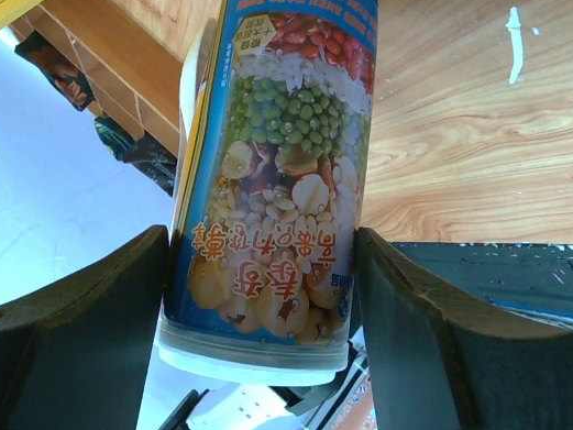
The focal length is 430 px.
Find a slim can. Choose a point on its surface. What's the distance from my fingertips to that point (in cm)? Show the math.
Where the fingertips would meet: at (262, 239), depth ≈ 14.9 cm
Slim can: at (257, 296), depth ≈ 11.9 cm
Ahead = object depth - fingertip depth = 11.9 - 14.9 = -3.0 cm
Right of the fingertips ≈ 0.0 cm
Down from the fingertips ≈ 1.2 cm
Straight-line distance = √(ahead² + right² + down²) = √((-3.0)² + 0.0² + 1.2²) = 3.2 cm
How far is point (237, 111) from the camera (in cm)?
13.4
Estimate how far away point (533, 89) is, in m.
0.169
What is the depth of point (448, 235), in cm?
29.5
